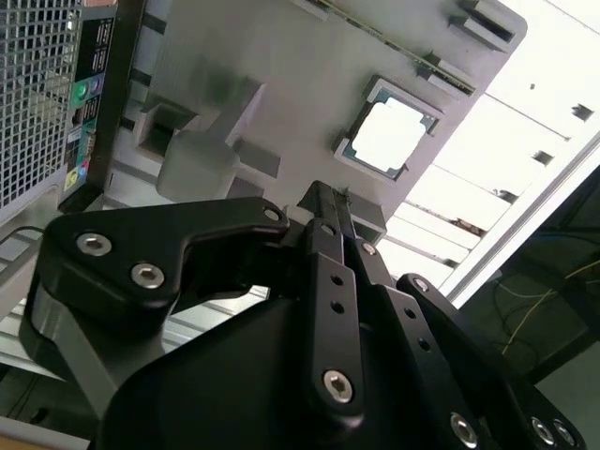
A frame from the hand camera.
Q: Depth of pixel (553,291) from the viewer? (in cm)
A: 137.6 centimeters.
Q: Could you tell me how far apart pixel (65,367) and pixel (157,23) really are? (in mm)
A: 246 millimeters.
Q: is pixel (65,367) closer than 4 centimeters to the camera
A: No.
